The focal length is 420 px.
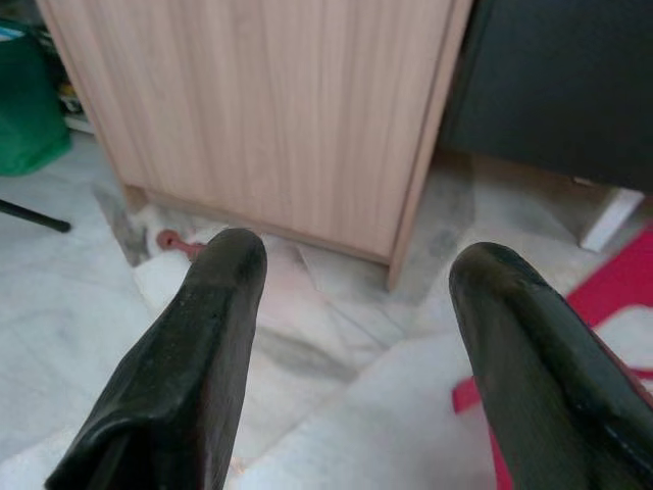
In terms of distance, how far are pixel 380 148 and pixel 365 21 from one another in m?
0.163

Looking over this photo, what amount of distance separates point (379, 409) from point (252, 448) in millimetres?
193

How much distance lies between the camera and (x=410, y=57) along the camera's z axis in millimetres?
469

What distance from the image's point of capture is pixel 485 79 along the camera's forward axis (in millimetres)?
616

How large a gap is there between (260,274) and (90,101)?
740 millimetres

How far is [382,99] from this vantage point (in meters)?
0.516

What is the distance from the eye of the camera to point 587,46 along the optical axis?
1.792ft

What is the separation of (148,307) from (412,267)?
0.499m

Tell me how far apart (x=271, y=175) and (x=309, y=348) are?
29.3 centimetres

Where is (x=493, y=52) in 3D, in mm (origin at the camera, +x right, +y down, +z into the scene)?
(231, -270, 587)

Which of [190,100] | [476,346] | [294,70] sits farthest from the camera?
[190,100]

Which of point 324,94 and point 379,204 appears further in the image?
point 379,204

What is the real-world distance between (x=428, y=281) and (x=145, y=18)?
628mm

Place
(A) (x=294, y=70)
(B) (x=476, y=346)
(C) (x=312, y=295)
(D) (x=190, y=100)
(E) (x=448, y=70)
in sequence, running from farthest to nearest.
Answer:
1. (C) (x=312, y=295)
2. (D) (x=190, y=100)
3. (A) (x=294, y=70)
4. (E) (x=448, y=70)
5. (B) (x=476, y=346)

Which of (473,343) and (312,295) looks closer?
(473,343)

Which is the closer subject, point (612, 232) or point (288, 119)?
point (288, 119)

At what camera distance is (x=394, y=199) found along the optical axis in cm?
62.4

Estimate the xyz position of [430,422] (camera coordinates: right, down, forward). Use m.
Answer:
(0.149, 0.269, 0.619)

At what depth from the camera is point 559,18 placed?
1.755 ft

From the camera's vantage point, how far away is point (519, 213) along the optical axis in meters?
0.951

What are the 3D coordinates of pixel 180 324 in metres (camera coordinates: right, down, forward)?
(-0.023, 0.013, 0.064)

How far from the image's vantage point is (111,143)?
746 millimetres

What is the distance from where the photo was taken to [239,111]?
1.973ft
